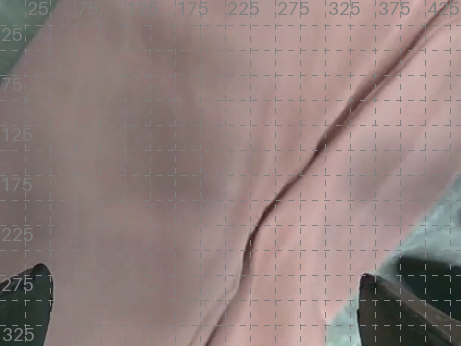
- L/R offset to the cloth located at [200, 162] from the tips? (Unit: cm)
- Left 0.4 cm.
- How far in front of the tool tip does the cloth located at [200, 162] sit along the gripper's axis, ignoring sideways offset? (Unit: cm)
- ~7.2 cm.
